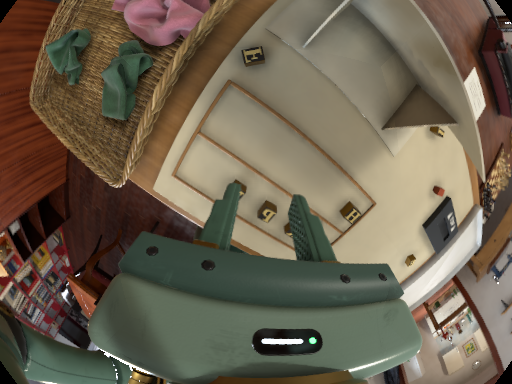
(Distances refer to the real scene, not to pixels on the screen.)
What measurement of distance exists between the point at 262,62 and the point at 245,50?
0.097ft

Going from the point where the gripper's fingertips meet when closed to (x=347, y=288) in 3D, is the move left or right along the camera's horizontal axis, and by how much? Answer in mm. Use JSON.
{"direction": "right", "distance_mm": 25}

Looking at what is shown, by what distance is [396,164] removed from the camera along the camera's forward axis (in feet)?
0.898

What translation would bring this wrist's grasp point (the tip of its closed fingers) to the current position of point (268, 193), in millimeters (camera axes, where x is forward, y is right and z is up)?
(158, 13, 4)

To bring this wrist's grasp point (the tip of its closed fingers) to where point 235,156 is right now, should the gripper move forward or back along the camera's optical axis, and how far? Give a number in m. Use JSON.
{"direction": "forward", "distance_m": 0.126}

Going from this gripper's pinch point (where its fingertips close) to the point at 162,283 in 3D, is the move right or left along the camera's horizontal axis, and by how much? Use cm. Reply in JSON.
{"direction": "left", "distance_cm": 3.7}

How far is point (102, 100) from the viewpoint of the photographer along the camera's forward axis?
22.0cm

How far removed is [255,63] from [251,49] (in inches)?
0.85

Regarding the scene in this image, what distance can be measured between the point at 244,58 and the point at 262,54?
0.024 metres

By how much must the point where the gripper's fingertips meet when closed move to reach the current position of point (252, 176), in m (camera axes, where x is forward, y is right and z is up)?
(0.145, -0.013, 0.031)

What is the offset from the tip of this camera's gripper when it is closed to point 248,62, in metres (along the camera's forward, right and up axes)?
(0.047, -0.017, 0.175)

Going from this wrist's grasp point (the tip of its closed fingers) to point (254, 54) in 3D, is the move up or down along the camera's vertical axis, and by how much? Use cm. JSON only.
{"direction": "up", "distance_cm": 18.5}

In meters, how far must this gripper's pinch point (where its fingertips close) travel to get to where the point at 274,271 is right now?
0.096

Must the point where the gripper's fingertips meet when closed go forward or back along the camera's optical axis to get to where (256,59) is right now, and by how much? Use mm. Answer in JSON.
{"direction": "forward", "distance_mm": 45}

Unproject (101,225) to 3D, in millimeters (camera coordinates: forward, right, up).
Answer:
(1494, -1682, -365)

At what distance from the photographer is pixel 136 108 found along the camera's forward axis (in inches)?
9.79

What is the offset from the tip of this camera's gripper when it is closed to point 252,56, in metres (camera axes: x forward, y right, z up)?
(0.043, -0.012, 0.183)

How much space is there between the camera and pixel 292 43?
0.198 m

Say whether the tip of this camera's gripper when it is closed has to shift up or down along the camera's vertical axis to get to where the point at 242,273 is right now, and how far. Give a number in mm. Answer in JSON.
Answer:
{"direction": "down", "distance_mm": 20}

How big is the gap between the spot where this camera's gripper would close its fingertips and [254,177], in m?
0.149
